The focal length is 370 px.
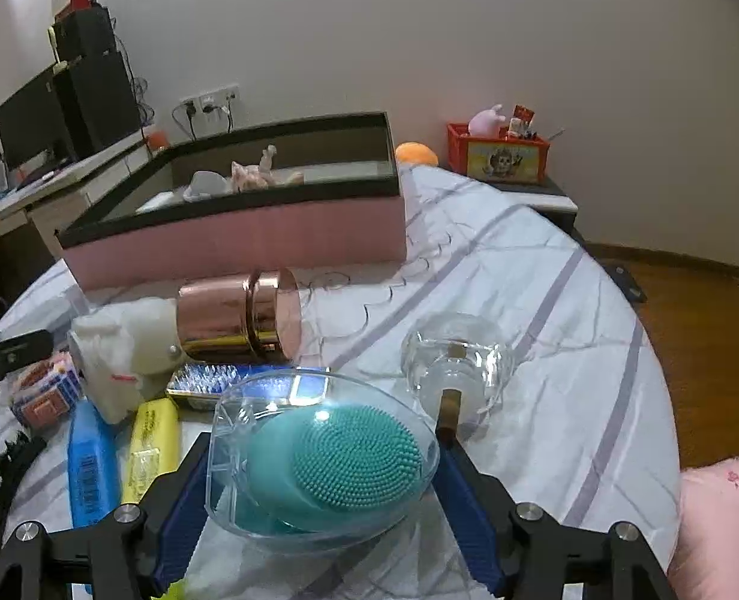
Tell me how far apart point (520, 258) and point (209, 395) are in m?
0.204

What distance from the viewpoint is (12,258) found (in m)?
1.576

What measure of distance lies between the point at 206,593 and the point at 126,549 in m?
0.064

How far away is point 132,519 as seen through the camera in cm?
5.8

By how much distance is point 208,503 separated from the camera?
0.260ft

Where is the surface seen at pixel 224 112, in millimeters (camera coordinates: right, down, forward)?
(-513, -722, 1183)

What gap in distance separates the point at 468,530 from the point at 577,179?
1618mm

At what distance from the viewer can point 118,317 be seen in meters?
0.151

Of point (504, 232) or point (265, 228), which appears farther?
point (504, 232)

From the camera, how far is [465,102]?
1181 millimetres

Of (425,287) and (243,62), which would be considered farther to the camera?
(243,62)

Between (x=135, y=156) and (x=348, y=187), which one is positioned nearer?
(x=348, y=187)

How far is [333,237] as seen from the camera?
229mm

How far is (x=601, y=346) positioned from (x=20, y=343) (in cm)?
32.2

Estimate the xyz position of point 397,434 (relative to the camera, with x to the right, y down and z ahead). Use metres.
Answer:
(0.009, 0.038, 0.100)

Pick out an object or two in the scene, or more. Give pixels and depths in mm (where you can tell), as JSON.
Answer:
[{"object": "pink box", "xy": [243, 235], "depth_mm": 229}, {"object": "bed", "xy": [543, 319], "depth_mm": 186}, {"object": "clear case", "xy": [327, 463]}]

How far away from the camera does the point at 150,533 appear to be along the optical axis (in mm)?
57

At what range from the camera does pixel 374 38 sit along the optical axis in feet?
3.428
